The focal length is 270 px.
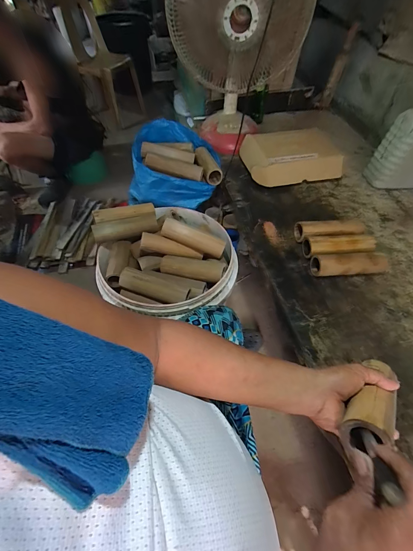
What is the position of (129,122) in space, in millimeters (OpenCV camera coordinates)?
(-677, -1348, 2401)

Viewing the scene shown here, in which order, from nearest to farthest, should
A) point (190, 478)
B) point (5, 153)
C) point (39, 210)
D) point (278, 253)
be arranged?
point (190, 478)
point (278, 253)
point (5, 153)
point (39, 210)

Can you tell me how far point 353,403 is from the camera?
359mm

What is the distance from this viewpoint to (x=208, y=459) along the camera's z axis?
0.980ft

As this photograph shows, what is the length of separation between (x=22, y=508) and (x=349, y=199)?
1.014m

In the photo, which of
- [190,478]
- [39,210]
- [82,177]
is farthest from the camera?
[82,177]

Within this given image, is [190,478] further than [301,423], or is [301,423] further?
[301,423]

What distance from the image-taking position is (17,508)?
17.6 cm

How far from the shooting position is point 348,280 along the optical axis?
689mm

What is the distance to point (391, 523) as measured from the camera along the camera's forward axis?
19.0cm

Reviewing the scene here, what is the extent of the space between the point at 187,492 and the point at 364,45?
1.460m

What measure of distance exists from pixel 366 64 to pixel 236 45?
2.136ft

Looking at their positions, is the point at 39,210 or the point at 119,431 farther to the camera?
the point at 39,210

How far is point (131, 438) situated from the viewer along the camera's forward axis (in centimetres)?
22.1

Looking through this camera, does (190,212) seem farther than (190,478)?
Yes

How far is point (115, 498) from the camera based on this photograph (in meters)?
0.223

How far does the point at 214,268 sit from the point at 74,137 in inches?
51.77

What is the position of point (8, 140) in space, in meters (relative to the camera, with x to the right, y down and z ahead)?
(-0.921, -0.629, 1.266)

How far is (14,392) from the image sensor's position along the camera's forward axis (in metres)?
0.168

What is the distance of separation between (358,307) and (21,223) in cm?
166.9

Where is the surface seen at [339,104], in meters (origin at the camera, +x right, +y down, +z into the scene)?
(0.607, -0.780, 1.240)

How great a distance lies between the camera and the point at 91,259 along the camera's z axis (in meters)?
1.392

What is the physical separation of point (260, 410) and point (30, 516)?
36.45 inches
